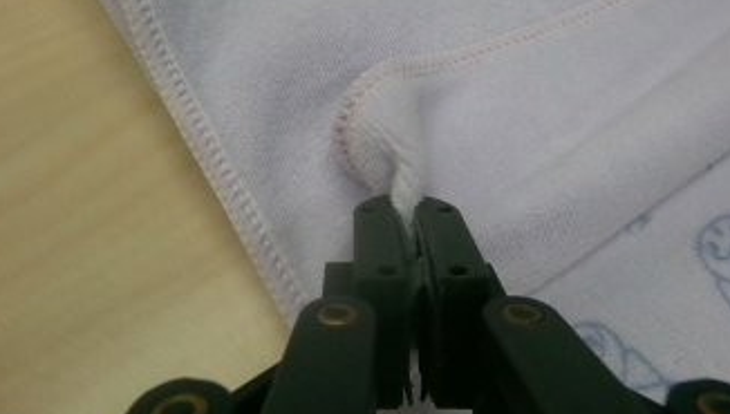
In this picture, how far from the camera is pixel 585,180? Roughly 13.3 centimeters.
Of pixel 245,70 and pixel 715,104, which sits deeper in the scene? Pixel 715,104.
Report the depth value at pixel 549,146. Roughly 14.3 centimeters.
